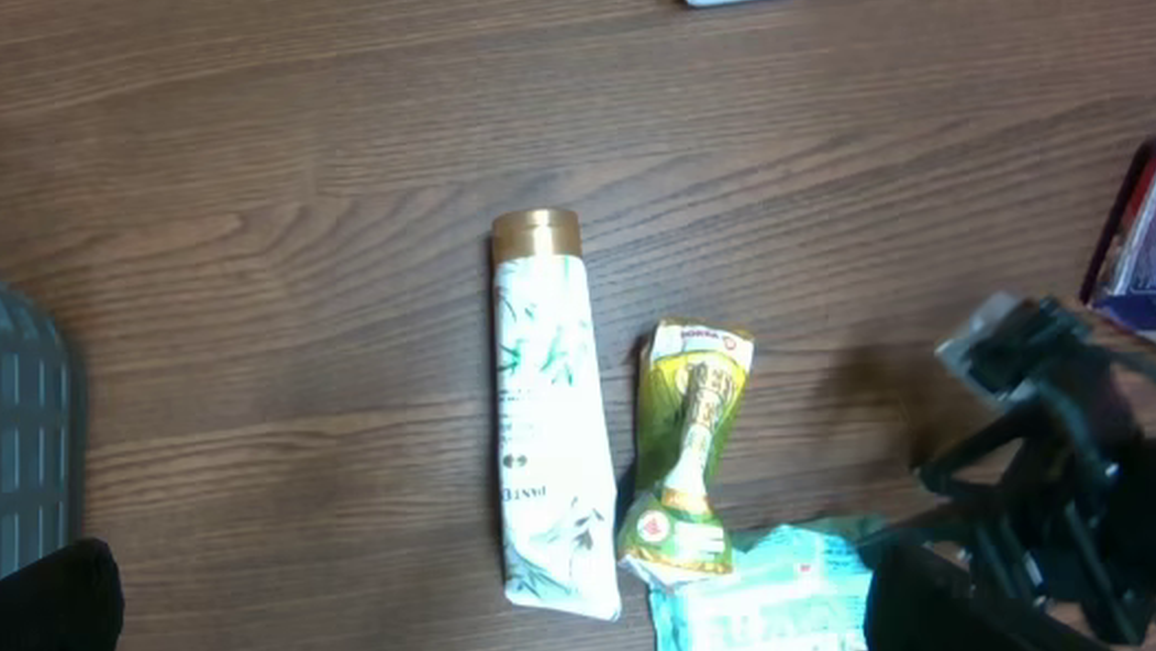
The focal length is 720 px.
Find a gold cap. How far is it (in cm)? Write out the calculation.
Position in the image: (532, 234)
Edge pixels: (494, 238), (579, 231)
Size in the image = √((579 − 494)² + (238 − 231)²) = 85 px
Physical size ≈ 4.6 cm
Depth = focal length × physical size / size in the image = 720 × 4.6 / 85 = 39.0 cm
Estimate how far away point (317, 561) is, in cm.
39.5
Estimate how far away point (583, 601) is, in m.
0.350
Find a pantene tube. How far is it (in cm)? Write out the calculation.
Position in the image: (552, 438)
Edge pixels: (539, 209), (564, 609)
Size in the image = √((564 − 539)² + (609 − 209)²) = 401 px
Physical size ≈ 20.3 cm
Depth = focal length × physical size / size in the image = 720 × 20.3 / 401 = 36.4 cm
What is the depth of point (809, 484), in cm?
40.5
